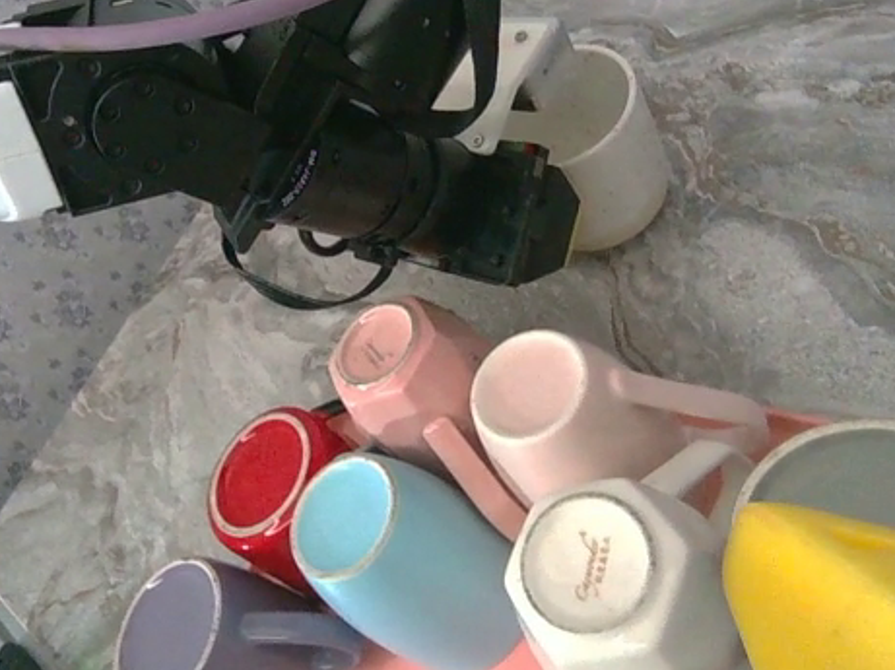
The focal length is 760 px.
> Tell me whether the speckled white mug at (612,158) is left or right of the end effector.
right
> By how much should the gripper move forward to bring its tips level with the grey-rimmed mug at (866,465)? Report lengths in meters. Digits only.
0.097
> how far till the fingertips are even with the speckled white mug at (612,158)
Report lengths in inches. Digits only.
12.4
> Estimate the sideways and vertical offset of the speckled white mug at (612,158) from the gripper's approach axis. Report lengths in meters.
right: 0.141 and down: 0.050
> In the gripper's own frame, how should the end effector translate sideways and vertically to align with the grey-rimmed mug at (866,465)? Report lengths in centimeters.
right: 14.6 and down: 7.1
